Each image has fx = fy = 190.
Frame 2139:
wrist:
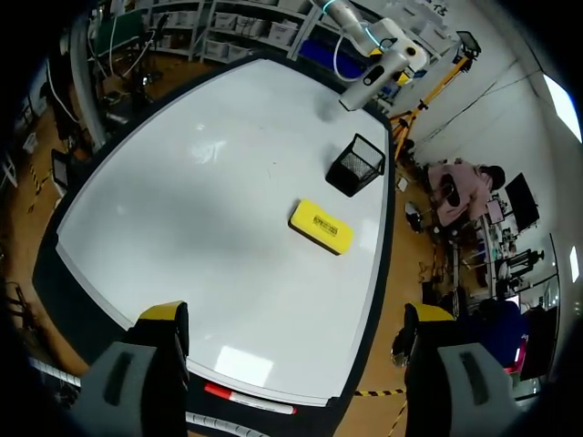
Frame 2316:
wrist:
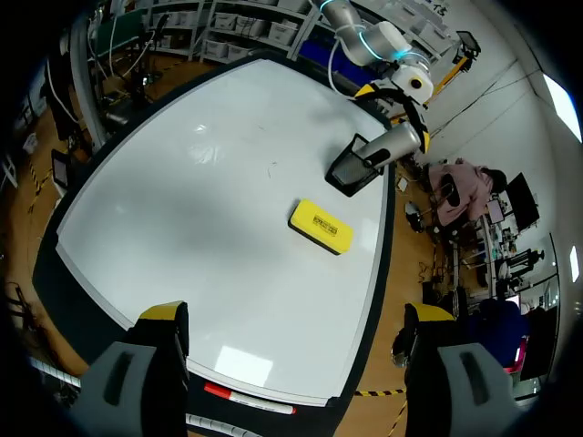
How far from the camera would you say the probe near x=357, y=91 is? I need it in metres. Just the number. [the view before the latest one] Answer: 0.319
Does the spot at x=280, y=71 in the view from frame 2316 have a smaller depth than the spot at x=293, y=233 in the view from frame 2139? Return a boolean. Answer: False
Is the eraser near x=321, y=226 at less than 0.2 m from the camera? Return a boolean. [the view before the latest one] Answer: False
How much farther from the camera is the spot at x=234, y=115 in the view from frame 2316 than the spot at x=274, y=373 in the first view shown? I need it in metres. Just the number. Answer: 0.158
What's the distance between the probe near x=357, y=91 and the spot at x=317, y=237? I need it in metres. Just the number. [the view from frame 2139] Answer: 0.314
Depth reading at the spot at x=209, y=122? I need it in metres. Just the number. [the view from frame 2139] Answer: 0.338
